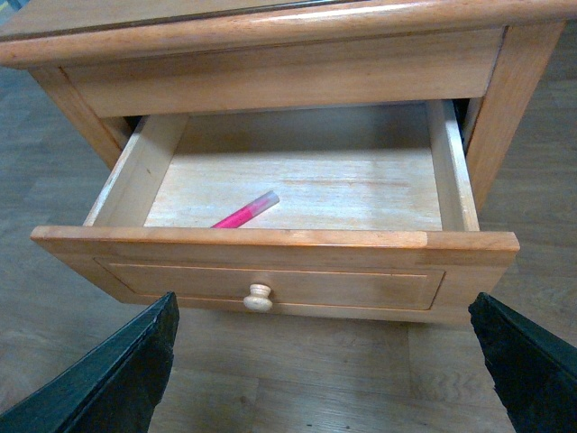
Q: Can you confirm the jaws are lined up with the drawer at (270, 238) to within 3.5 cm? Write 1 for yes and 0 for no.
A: 0
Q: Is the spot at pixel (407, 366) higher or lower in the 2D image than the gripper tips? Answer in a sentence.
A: The spot at pixel (407, 366) is lower in the 2D image.
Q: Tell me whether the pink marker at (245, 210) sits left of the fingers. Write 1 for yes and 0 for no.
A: 1
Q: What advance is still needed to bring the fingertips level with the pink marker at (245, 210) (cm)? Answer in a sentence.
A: The fingertips would draw even with the pink marker at (245, 210) after a forward move of 26.2 cm.
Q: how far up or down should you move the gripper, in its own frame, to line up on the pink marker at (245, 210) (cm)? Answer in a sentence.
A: The up/down move of the end effector in its own frame that lines it up with the pink marker at (245, 210) is 11.3 cm down.
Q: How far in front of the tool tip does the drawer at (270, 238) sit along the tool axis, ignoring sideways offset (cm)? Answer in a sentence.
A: For the fingertips to be even with the drawer at (270, 238), the arm must advance 13.1 cm.
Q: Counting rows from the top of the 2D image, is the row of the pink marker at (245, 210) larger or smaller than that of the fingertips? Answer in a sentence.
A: The row number is smaller for the pink marker at (245, 210).
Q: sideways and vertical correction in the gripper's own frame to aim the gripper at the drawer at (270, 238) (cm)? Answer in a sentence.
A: Aligning the claw with the drawer at (270, 238) in the end effector's frame takes 2.1 cm left and 6.4 cm down.
